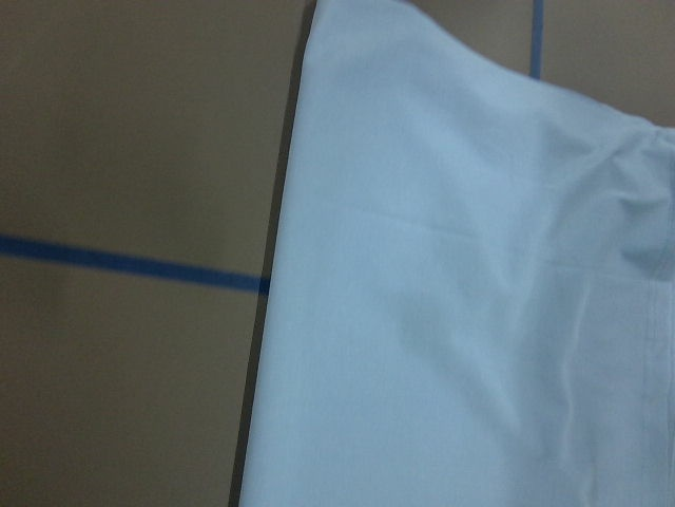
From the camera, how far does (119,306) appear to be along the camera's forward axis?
9.56 inches

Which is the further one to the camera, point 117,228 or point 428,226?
point 428,226

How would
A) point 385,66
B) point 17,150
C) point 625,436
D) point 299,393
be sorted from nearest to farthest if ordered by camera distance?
point 17,150
point 299,393
point 385,66
point 625,436

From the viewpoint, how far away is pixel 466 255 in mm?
316

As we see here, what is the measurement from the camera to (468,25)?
1.061 feet

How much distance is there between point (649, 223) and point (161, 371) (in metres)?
0.366

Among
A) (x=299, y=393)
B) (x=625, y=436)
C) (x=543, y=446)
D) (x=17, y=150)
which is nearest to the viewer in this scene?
(x=17, y=150)

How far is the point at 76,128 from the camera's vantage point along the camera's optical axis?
237 mm

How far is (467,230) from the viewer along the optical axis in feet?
1.039

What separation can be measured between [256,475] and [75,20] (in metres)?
0.249

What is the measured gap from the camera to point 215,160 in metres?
0.261

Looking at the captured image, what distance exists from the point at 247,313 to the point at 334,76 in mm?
143

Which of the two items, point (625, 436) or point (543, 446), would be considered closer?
point (543, 446)

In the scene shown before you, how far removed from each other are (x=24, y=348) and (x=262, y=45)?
0.195 meters

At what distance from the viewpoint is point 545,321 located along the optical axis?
34.2 centimetres

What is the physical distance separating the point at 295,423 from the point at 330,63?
0.204 m

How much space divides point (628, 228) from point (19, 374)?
403 millimetres

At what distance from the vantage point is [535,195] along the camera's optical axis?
0.339 metres

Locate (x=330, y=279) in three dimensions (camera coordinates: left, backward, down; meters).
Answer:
(0.004, -0.280, 0.013)

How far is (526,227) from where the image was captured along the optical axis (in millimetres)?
336

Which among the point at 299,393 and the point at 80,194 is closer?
the point at 80,194

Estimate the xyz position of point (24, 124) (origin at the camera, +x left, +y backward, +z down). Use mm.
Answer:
(147, -229, -62)

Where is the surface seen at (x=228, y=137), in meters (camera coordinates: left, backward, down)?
(0.059, -0.264, -0.064)
